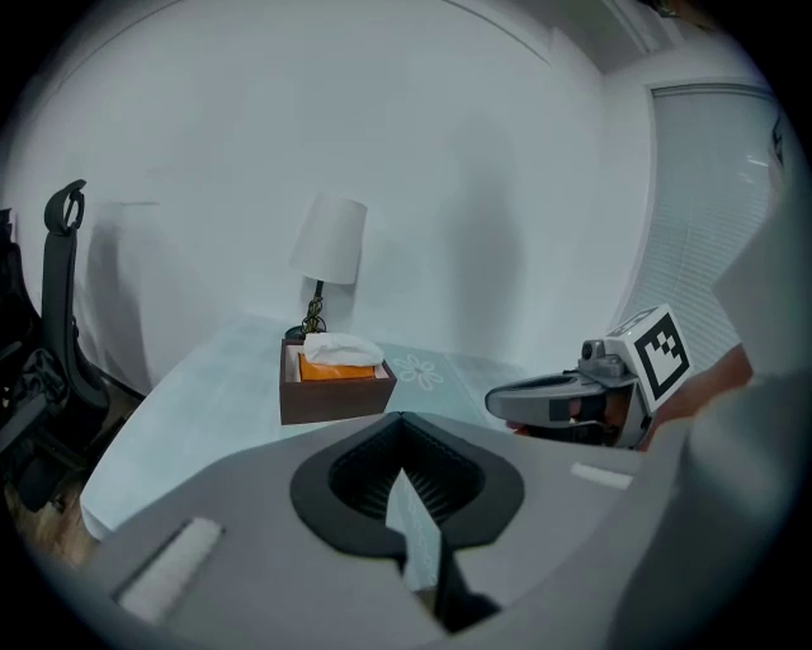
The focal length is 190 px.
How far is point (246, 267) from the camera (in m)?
0.451
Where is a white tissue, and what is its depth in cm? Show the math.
Location: (327, 348)
Opposite edges: (303, 348), (381, 351)
Size in pixels = √((381 − 303)² + (351 − 348)²) = 78 px
Real size ≈ 13.6 cm
Distance from the camera = focal length × real size ÷ size in pixels = 190 × 13.6 ÷ 78 = 33.1 cm
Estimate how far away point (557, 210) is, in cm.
58.9
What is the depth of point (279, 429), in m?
0.260
